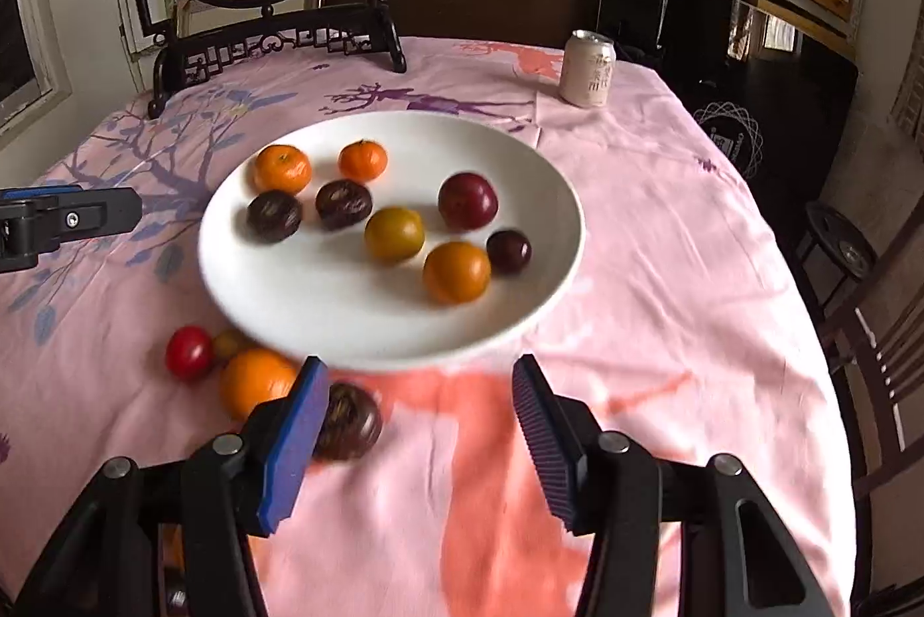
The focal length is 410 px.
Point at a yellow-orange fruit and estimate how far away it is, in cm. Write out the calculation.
Position in the image: (394, 234)
Edges: (366, 244), (423, 225)
Size in pixels = sqrt((423 - 366)^2 + (244 - 225)^2) = 60 px
True size: about 3.6 cm
Depth = focal length * true size / size in pixels = 410 * 3.6 / 60 = 24.6 cm
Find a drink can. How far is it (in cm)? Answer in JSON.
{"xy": [588, 68], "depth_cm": 41.8}
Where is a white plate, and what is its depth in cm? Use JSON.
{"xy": [310, 313], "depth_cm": 23.2}
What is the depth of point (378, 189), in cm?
31.3
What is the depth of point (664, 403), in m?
0.187
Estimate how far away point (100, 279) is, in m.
0.254
